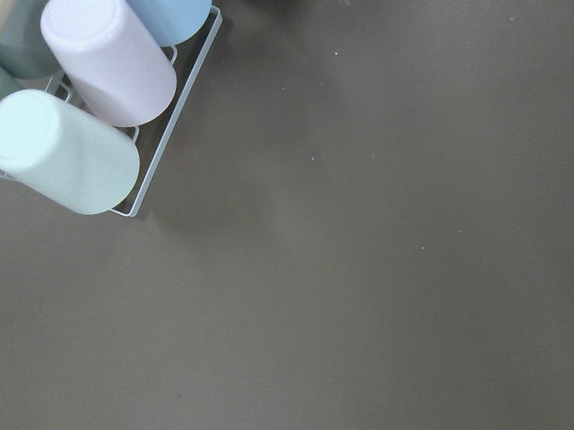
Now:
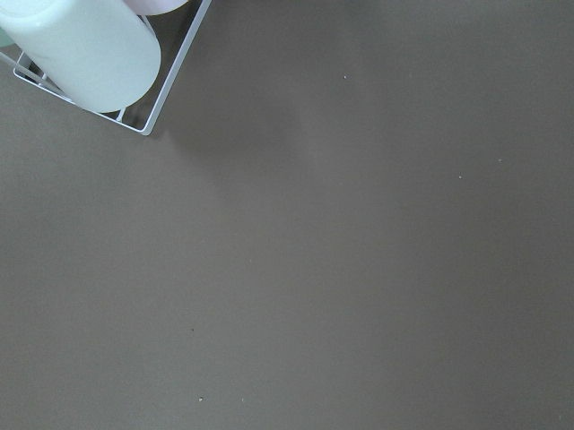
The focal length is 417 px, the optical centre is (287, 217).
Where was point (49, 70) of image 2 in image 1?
[40, 190]
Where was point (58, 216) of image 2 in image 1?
[54, 293]
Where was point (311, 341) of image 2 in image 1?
[288, 404]
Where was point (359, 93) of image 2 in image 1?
[326, 173]
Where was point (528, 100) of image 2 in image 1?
[482, 175]
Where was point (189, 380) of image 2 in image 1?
out of view
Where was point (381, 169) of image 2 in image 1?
[348, 242]
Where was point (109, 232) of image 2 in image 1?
[101, 307]
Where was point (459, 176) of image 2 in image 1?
[421, 247]
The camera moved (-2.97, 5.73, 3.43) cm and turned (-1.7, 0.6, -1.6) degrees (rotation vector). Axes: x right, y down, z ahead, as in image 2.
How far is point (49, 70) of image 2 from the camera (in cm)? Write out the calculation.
In image 1: (40, 190)
Lens distortion: small
Without the rotation = (40, 190) rotated by (1.7, -0.6, 1.6) degrees = (34, 170)
Disparity in y = 170 - 70 = 100 px
Pixels from centre = 170 - 217 = -47 px
Depth = (focal length · move down - pixels from centre · move ahead) / disparity = (417 · 5.73 - (-47) · 3.43) / 100 = (2389.41 - (-161.21)) / 100 = 2550.62 / 100 = 25.5 cm
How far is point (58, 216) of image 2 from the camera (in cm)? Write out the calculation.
In image 1: (54, 293)
Lens distortion: small
Without the rotation = (54, 293) rotated by (1.7, -0.6, 1.6) degrees = (47, 274)
Disparity in y = 274 - 216 = 58 px
Pixels from centre = 274 - 217 = 57 px
Depth = (focal length · move down - pixels from centre · move ahead) / disparity = (417 · 5.73 - 57 · 3.43) / 58 = (2389.41 - 195.51) / 58 = 2193.9 / 58 = 37.8 cm
